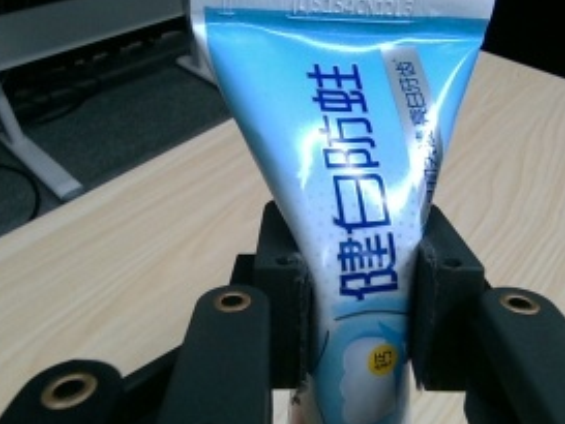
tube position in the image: x=357, y=189
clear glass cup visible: No.
